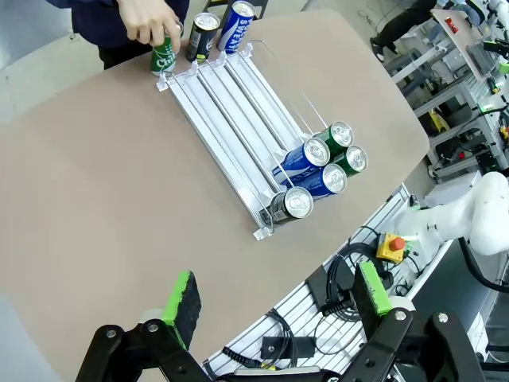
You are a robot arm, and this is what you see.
Ignore everything else; how wide is the Pepsi can at column 310, row 157?
a) 14.3 centimetres
b) 5.0 centimetres
c) 8.4 centimetres
d) 24.2 centimetres
=> b) 5.0 centimetres
Which is closer: the rack at column 242, row 122, the Pepsi can at column 310, row 157?
a) the rack
b) the Pepsi can
=> b) the Pepsi can
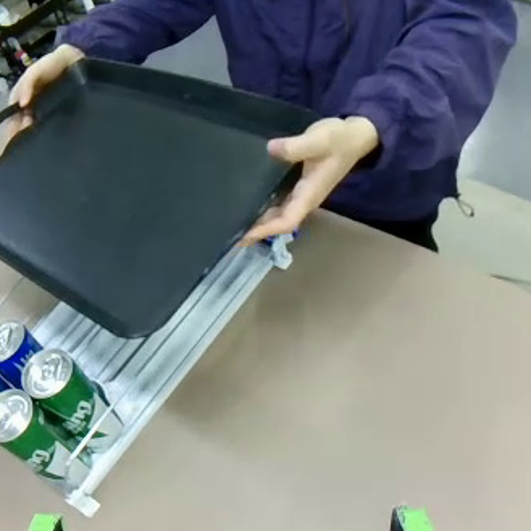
Ignore everything else; how wide is the green can at column 54, row 380?
a) 4.8 centimetres
b) 9.4 centimetres
=> a) 4.8 centimetres
Which is closer: the green can at column 54, row 380, the tray at column 139, row 171?
a) the tray
b) the green can
=> b) the green can
